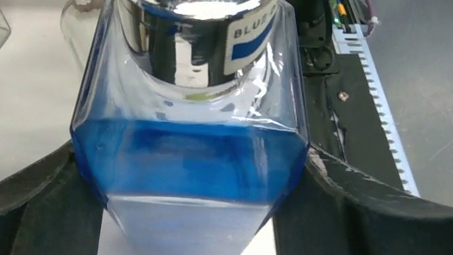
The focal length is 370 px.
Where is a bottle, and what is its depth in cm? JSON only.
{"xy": [190, 131], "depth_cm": 8.6}
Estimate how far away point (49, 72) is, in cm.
42.2
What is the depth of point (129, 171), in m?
0.093
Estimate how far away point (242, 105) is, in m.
0.089
